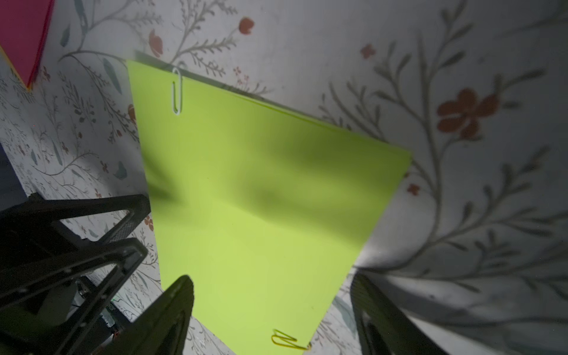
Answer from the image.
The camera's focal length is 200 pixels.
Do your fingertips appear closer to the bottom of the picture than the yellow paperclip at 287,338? no
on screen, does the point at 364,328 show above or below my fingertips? below
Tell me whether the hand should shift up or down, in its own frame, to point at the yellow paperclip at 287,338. down
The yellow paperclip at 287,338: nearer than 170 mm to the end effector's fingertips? yes
